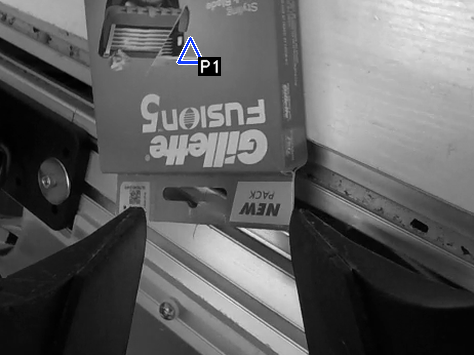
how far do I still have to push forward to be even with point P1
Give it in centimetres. 6.1
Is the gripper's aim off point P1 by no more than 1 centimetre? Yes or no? no
